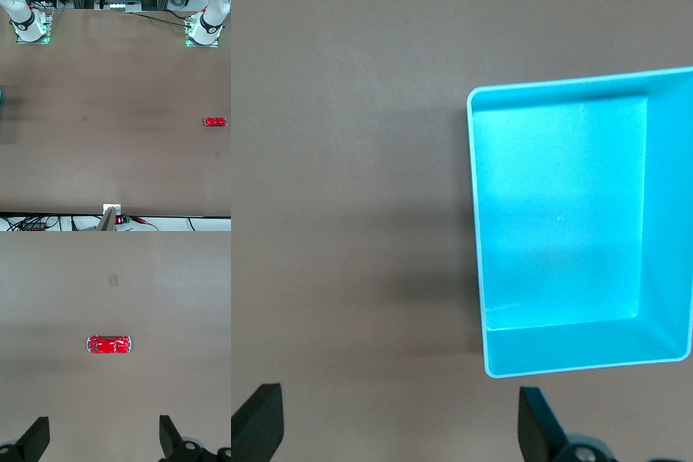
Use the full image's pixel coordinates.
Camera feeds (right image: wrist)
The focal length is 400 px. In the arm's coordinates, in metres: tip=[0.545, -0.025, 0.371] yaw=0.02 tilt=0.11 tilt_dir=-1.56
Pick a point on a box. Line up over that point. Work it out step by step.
Box: pixel (585, 213)
Going straight down, the gripper lands at: (419, 233)
Offset right in the picture ≈ 0.216 m
Offset up in the picture ≈ 0.024 m
Picture right, in the arm's axes = (cos(yaw), sin(yaw)) = (cos(0.02), sin(0.02)) = (1.000, 0.020)
Picture up, in the arm's axes = (-sin(yaw), cos(yaw)) = (-0.020, 1.000)
Move = offset right · picture right + offset up · picture up = 0.216 · (1.000, 0.020) + 0.024 · (-0.020, 1.000) = (0.216, 0.028) m
Goal = tip + move = (0.545, -0.025) + (0.216, 0.028) = (0.761, 0.003) m
Distance to move = √(0.216² + 0.028²) = 0.218 m
Lined up to begin with (within 0.02 m)? 0.218 ≥ 0.02, so no
